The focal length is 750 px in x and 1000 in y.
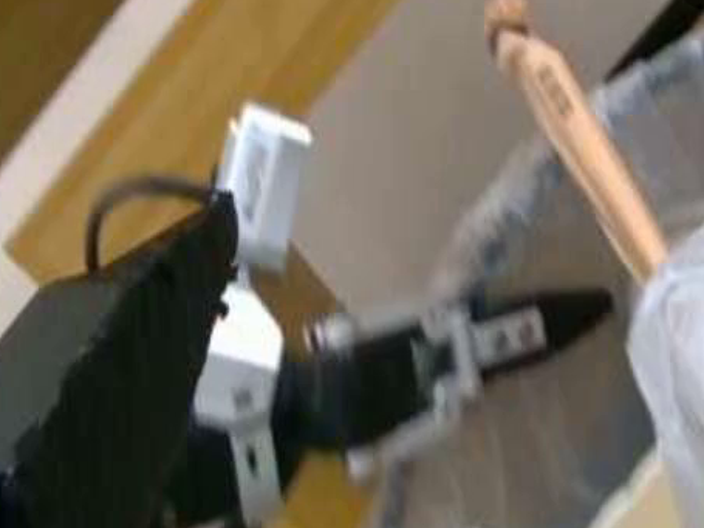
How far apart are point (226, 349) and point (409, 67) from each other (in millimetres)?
922

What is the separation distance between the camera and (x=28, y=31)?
2.554 ft

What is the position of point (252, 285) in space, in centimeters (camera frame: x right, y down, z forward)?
(-3.1, 0.5, 25.8)

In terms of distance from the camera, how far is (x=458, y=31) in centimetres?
110.7

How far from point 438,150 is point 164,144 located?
69.8cm

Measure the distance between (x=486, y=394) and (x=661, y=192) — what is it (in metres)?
0.081

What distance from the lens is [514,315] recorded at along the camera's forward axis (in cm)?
25.9

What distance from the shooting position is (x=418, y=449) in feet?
0.843

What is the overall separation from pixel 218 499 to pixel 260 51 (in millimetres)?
300

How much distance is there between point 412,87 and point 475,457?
0.904m

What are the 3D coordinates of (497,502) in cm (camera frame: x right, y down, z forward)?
(5.2, 6.3, 26.4)

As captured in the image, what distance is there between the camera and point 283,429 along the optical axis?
242 mm

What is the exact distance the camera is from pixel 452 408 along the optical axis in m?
0.248

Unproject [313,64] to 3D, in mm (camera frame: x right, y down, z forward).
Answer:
(-23, -99, 498)

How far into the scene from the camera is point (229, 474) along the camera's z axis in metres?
0.241

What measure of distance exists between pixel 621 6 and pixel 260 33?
78.4 centimetres

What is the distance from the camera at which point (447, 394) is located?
0.812ft

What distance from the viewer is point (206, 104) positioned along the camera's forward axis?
1.663 ft
